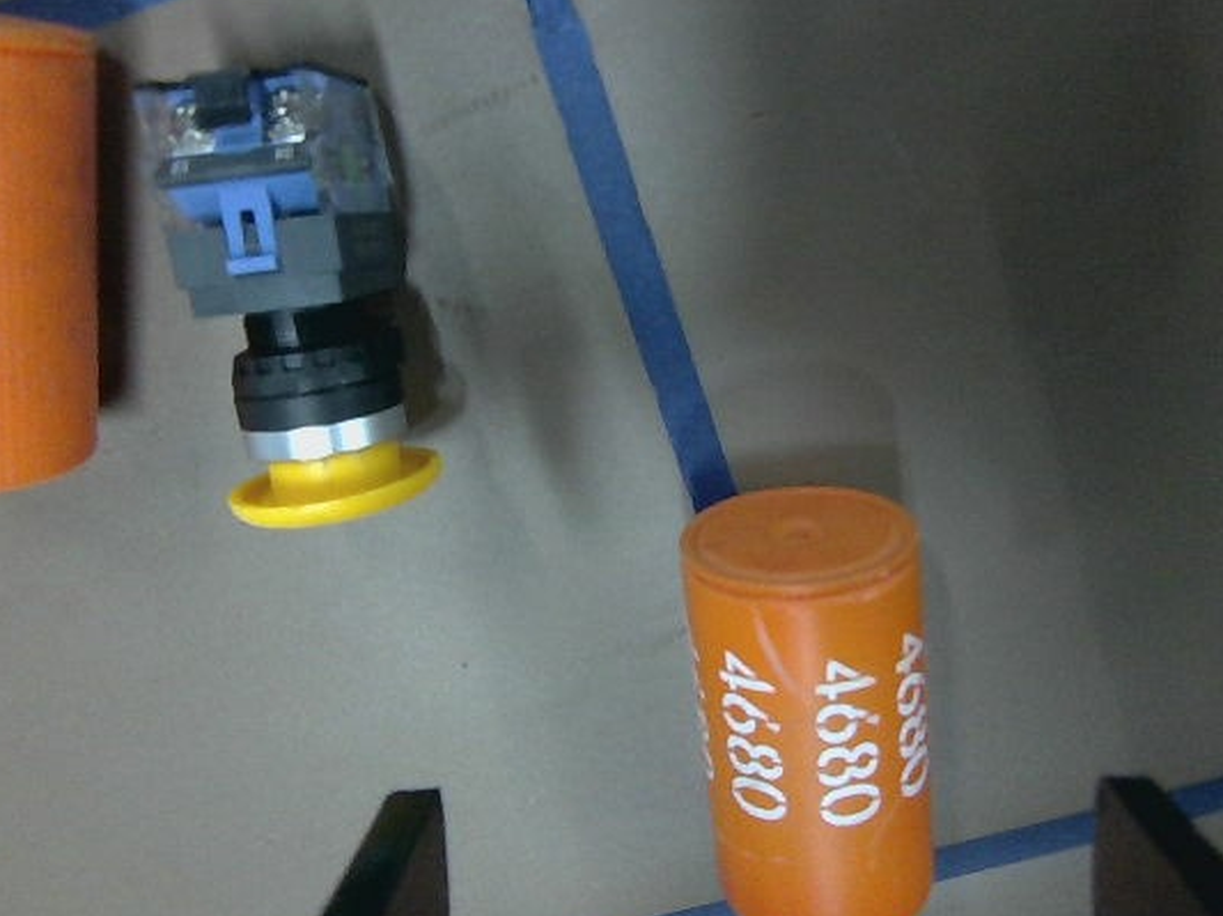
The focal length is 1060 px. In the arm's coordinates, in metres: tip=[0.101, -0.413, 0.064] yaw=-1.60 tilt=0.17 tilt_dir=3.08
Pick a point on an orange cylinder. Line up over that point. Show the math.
Orange cylinder: pixel (801, 581)
Where the gripper would land: (749, 695)
Offset right in the image ≈ 0.009 m
Offset up in the image ≈ 0.020 m
Image right, in the arm's axes = (cos(yaw), sin(yaw)) = (cos(-1.60), sin(-1.60)) = (-0.029, -1.000)
Image up, in the arm's axes = (-sin(yaw), cos(yaw)) = (1.000, -0.029)
Move = offset right · image right + offset up · image up = 0.009 · (-0.029, -1.000) + 0.020 · (1.000, -0.029) = (0.020, -0.010) m
Target = tip + move = (0.101, -0.413) + (0.020, -0.010) = (0.121, -0.423) m
Length of the move = √(0.020² + (-0.010)²) = 0.022 m
Lined up before the move (within 0.02 m)? 0.022 ≥ 0.02, so no
